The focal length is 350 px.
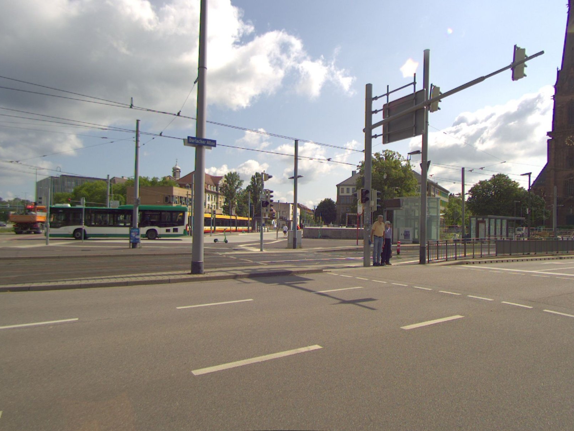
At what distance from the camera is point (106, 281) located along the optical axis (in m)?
8.60

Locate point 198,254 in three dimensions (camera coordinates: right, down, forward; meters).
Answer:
(-2.59, 1.09, 10.33)

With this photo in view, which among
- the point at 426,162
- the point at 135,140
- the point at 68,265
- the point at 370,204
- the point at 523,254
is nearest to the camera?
the point at 68,265

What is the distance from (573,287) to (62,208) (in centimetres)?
3496

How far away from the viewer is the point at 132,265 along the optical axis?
494 inches

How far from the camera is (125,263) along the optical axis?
42.9ft

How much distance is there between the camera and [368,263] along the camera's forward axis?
45.4 ft

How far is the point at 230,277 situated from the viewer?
387 inches

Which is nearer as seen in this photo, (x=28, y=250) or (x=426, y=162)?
(x=426, y=162)

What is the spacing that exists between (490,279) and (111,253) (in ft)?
50.7

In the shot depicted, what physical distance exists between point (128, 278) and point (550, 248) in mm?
24418

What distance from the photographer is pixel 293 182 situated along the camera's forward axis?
2457 centimetres

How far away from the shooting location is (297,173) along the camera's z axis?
24191 millimetres

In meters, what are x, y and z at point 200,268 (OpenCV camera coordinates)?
(-2.59, 1.53, 10.57)

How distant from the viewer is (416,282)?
8822mm

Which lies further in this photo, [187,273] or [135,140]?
[135,140]

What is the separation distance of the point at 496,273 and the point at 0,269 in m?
15.6

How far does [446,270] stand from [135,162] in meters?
18.6

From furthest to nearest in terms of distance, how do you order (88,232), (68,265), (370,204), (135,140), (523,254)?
(88,232) > (135,140) > (523,254) > (370,204) > (68,265)

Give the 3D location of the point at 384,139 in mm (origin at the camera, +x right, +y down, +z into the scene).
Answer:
(3774, -2841, 13727)

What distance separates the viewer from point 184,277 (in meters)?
9.47

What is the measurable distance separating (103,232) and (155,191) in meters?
30.6
